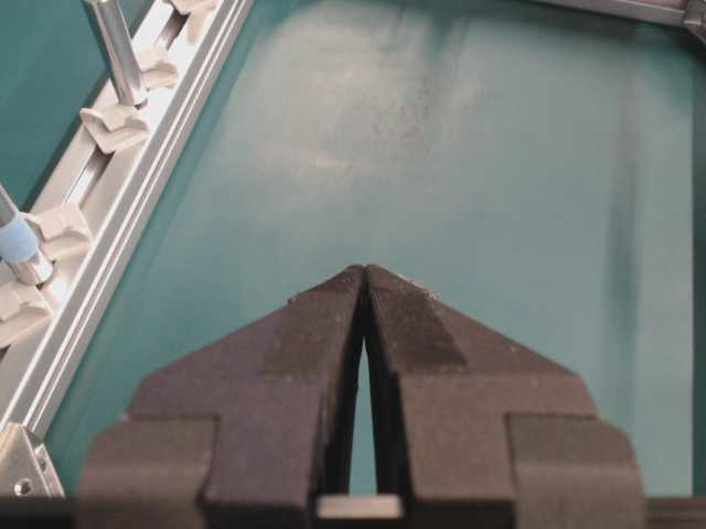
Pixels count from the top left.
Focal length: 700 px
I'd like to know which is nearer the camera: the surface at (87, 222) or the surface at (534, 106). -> the surface at (87, 222)
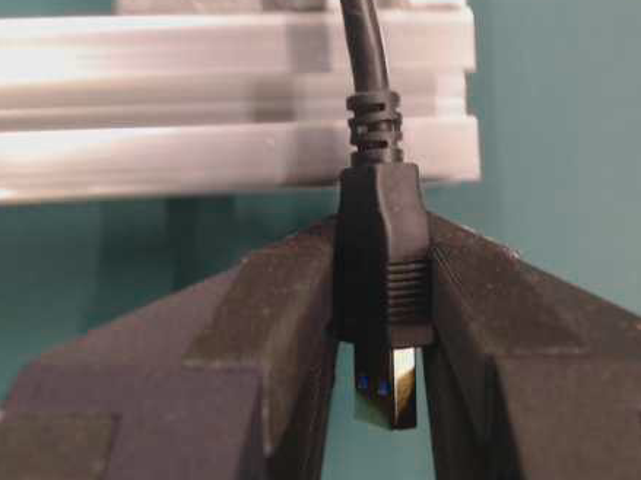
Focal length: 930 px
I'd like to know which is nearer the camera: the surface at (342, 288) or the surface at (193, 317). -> the surface at (193, 317)
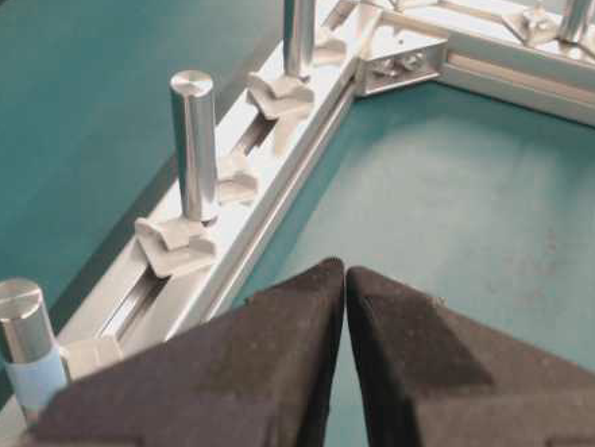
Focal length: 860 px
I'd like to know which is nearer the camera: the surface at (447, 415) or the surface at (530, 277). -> the surface at (447, 415)
